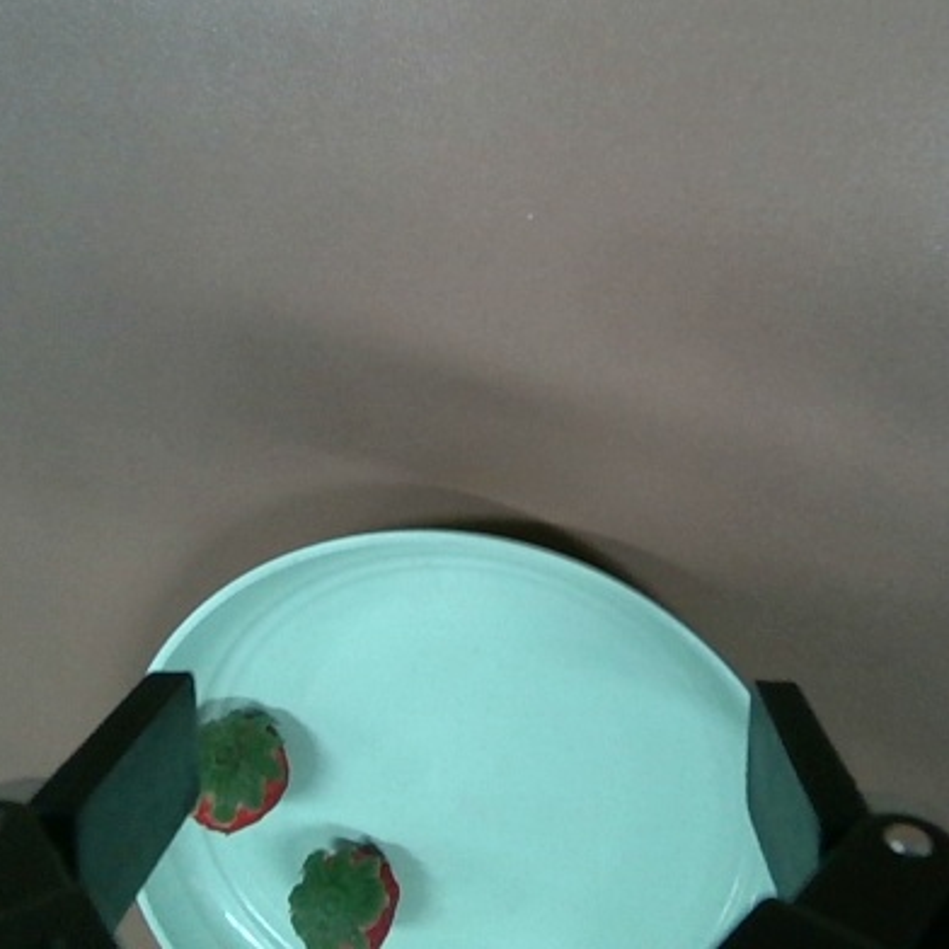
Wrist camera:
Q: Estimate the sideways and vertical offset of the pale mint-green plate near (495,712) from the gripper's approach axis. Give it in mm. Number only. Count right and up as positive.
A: (-1, -45)
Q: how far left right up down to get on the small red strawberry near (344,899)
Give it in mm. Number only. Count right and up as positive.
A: (-45, -99)
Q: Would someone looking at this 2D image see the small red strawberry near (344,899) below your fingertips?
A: yes
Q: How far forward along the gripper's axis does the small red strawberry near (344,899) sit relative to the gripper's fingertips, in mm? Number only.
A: 100
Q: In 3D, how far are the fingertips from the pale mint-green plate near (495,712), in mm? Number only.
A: 115
